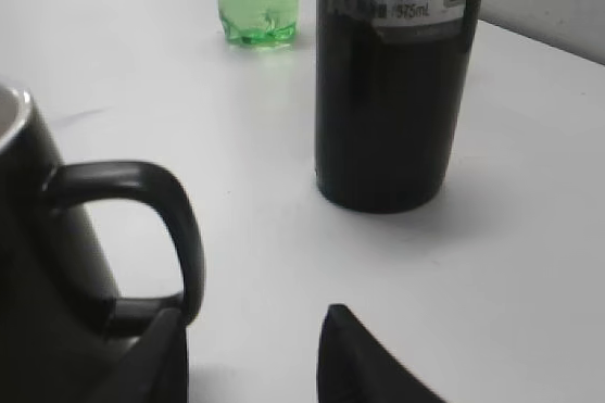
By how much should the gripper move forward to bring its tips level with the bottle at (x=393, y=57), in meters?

0.099 meters

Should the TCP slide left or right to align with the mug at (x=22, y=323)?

left

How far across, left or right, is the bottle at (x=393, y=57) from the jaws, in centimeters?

right by 5.1 centimeters

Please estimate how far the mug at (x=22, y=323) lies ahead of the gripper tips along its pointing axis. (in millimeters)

12 millimeters

